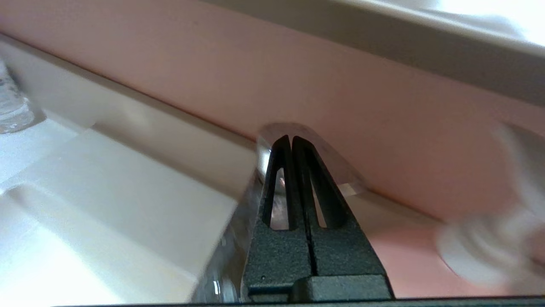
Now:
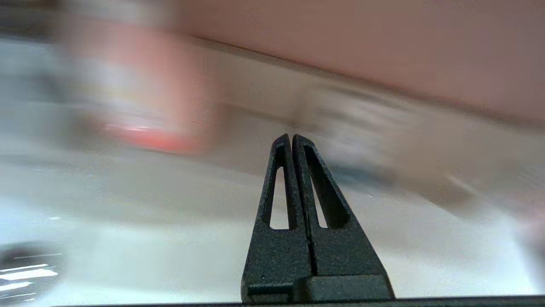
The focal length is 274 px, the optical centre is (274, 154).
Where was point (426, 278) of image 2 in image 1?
out of view
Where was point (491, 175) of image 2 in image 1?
out of view
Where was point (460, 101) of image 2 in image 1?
out of view
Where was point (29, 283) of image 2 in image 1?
out of view
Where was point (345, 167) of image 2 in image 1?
out of view
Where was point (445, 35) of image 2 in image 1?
out of view
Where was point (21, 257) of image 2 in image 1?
out of view
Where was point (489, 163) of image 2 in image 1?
out of view
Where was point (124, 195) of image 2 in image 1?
out of view
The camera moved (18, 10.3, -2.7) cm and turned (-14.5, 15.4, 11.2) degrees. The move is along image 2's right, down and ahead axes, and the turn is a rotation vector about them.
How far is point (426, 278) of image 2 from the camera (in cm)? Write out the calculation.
Match in image 1: out of view, so can't triangulate
Depth by eye ≈ 34.8 cm
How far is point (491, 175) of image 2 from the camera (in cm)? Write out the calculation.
Match in image 1: out of view, so can't triangulate
Depth by eye ≈ 39.6 cm
